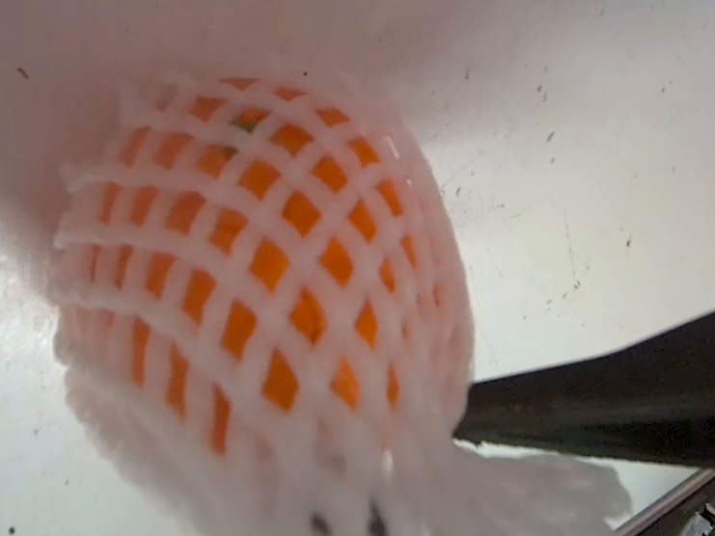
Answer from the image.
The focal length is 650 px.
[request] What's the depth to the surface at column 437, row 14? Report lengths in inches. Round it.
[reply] Its depth is about 7 in.
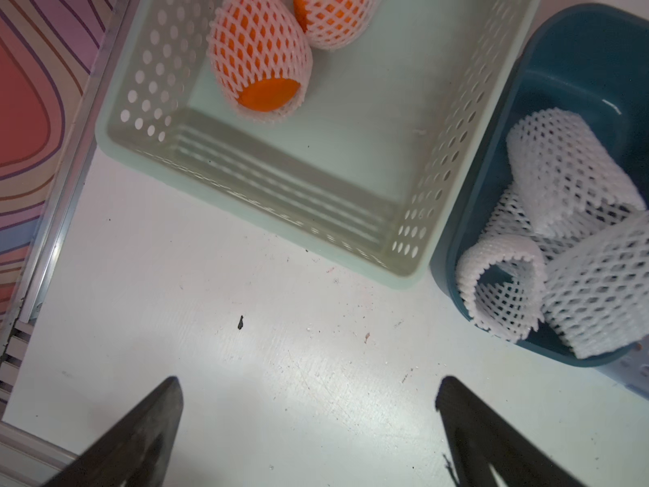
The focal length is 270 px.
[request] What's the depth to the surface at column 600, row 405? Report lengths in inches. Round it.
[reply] Its depth is about 12 in.
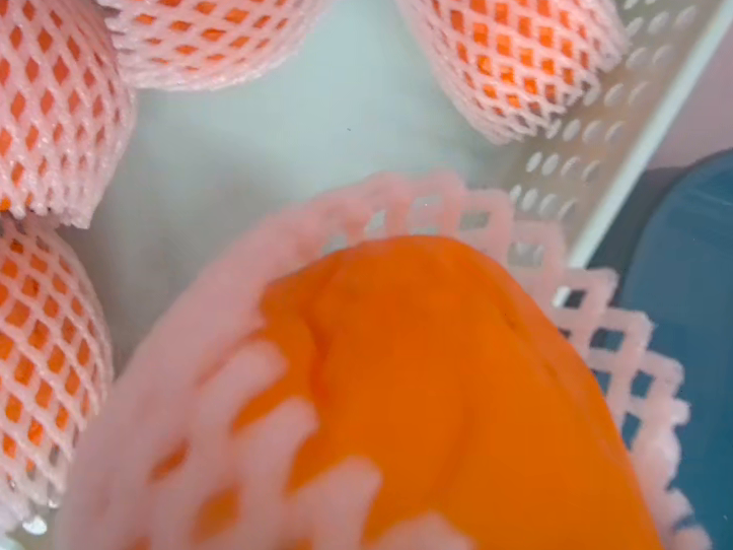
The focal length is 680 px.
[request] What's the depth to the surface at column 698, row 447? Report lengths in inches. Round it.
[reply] Its depth is about 12 in.
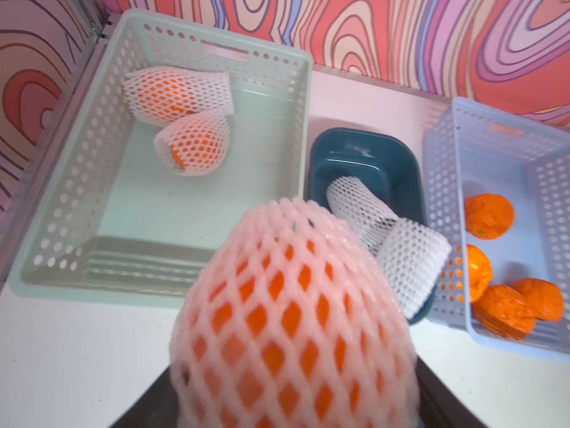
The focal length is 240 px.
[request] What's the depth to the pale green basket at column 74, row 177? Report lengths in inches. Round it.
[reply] Its depth is about 10 in.
